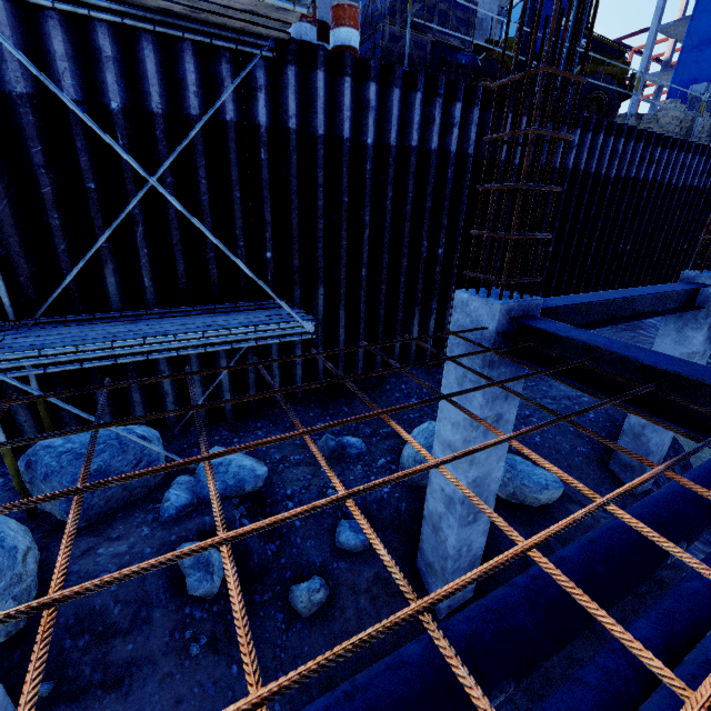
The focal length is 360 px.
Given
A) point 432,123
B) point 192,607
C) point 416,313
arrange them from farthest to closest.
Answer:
point 416,313, point 432,123, point 192,607

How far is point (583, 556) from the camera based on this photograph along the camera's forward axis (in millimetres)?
4062

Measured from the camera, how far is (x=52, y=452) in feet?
15.2

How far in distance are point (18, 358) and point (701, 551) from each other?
10.8m

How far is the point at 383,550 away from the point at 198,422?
1150 mm

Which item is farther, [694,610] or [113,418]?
[113,418]

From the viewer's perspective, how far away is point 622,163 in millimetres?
10250

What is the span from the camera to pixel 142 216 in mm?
5438

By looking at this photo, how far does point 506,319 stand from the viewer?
339 cm

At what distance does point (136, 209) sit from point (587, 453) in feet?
31.5

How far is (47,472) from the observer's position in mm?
4434

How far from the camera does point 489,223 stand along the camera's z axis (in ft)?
11.0

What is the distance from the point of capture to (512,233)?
312cm

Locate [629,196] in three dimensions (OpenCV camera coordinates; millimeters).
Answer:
(8485, -4940, 11016)

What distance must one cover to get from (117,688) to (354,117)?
341 inches

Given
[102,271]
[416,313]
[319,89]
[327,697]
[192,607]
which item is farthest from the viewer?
[416,313]

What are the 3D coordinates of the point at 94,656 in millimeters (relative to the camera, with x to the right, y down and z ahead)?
(-2739, 3160, 3738)

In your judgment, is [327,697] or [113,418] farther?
[113,418]

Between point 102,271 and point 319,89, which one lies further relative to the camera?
point 319,89

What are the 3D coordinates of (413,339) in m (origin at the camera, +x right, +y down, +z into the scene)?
(0.50, -0.14, 3.05)

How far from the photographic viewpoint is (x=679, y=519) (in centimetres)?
467

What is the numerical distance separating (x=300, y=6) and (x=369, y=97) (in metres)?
2.50

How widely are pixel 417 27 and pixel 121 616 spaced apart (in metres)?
10.7
